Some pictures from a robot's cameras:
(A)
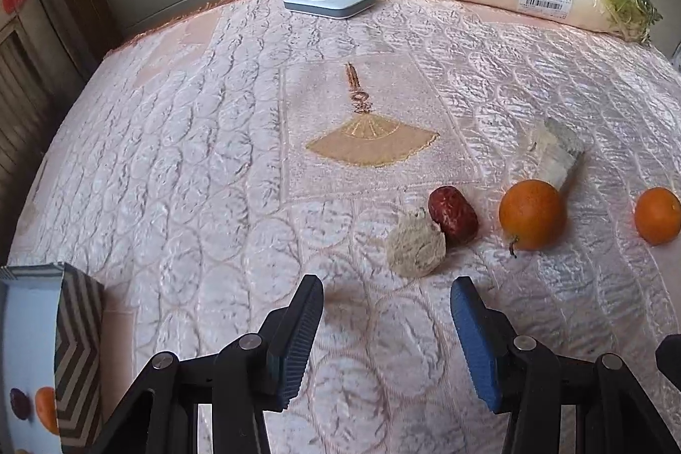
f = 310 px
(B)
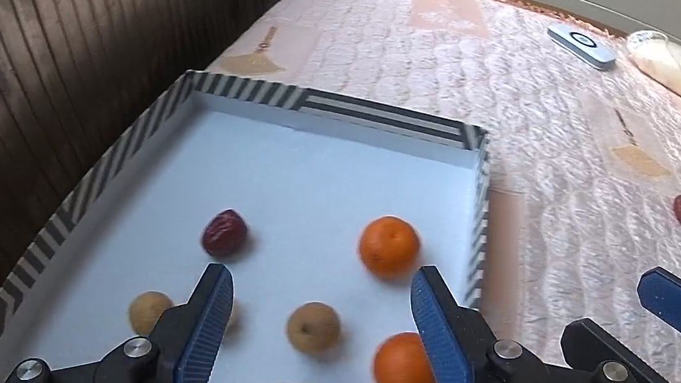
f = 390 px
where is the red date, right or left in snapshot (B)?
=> left
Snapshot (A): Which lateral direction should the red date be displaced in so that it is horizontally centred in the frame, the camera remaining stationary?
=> left
